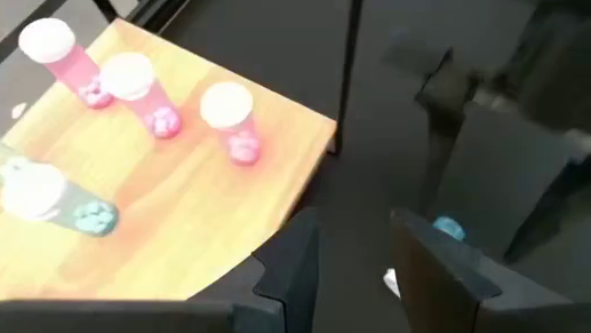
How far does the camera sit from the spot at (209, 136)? It's about 0.255 m away.
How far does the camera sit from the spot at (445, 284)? It's about 0.067 m away.
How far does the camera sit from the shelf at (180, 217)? It's about 0.235 m away.
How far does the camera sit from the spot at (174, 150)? It's about 0.252 m away.
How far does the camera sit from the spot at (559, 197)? It's about 0.189 m away.
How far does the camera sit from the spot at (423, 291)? It's about 0.078 m away.
